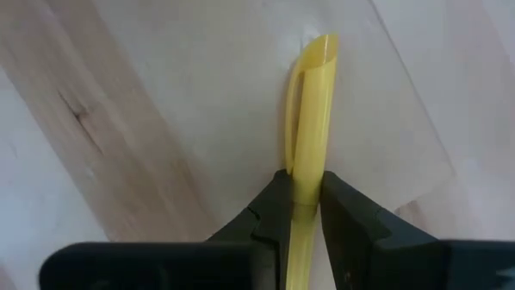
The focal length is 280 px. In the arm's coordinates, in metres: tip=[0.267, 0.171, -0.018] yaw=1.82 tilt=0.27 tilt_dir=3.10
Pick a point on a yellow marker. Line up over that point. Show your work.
Yellow marker: pixel (307, 143)
Spot straight below the gripper: (304, 184)
Offset right in the image ≈ -0.002 m
Offset up in the image ≈ 0.018 m
Image right, in the arm's axes = (cos(yaw), sin(yaw)) = (cos(1.82), sin(1.82)) = (-0.247, 0.969)
Image up, in the arm's axes = (-sin(yaw), cos(yaw)) = (-0.969, -0.247)
Move = offset right × image right + offset up × image up = -0.002 × (-0.247, 0.969) + 0.018 × (-0.969, -0.247) = (-0.017, -0.006) m
New position = tip + move = (0.267, 0.171) + (-0.017, -0.006) = (0.250, 0.165) m
Length of the move = √((-0.017)² + (-0.006)²) = 0.018 m
Lined up already (within 0.02 m)? 0.018 < 0.02, so yes
